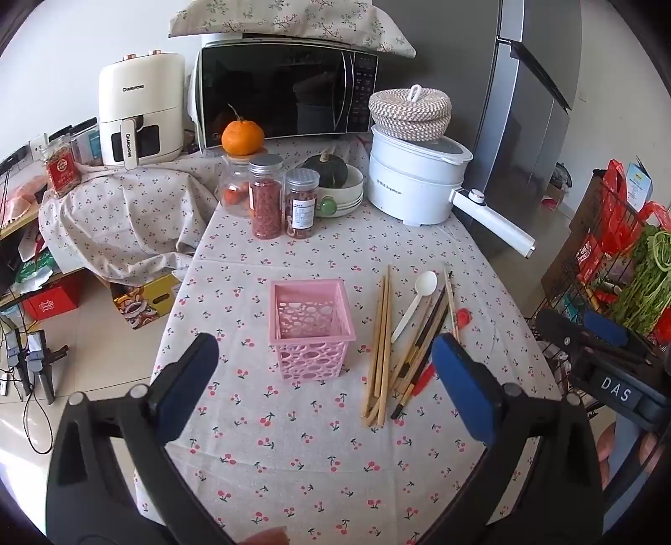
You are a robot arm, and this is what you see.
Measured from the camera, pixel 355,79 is 21 in away.
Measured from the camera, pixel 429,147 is 18 in away.
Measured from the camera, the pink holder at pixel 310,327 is 12 in away.
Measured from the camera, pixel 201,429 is 9 in away.
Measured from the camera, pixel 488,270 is 18 in away.
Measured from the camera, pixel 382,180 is 20 in away.
